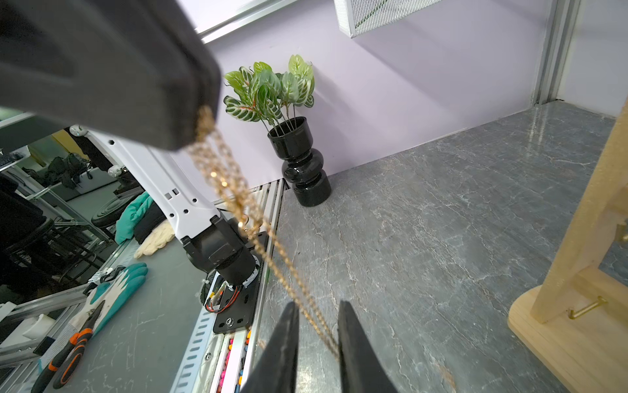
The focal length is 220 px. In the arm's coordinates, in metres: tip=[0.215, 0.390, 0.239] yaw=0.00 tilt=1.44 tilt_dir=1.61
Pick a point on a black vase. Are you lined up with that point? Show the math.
Black vase: pixel (291, 140)
Spot straight below the gripper: (316, 316)
Gap right in the image ≈ -0.074 m
Gap up in the image ≈ 0.372 m
Image right, in the arm's axes = (cos(yaw), sin(yaw)) = (cos(0.00), sin(0.00)) = (1.000, 0.000)
Image up, in the arm's axes = (-sin(yaw), cos(yaw)) = (0.000, 1.000)
Move = gap right · image right + gap up · image up = -0.074 · (1.000, 0.000) + 0.372 · (0.000, 1.000) = (-0.074, 0.372) m
New position = tip + move = (0.215, 0.390) + (-0.074, 0.372) = (0.141, 0.762) m
Distance to move = √((-0.074)² + 0.372²) = 0.379 m
Lined up (within 0.02 m)? 0.379 ≥ 0.02, so no
